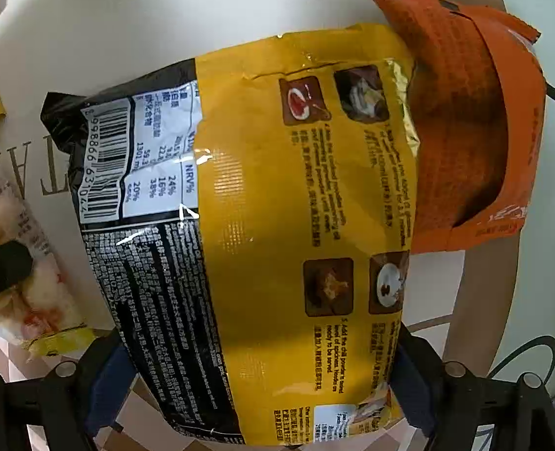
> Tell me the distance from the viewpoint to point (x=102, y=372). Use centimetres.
About 6.9 centimetres.
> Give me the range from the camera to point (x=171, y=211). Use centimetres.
About 7.3 centimetres.
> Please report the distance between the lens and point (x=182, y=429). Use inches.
About 3.6 inches.
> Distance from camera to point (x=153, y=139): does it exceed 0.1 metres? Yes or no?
No.
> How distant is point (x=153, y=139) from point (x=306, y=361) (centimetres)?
About 7.8 centimetres.
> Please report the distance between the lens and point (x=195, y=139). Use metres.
About 0.076 metres.
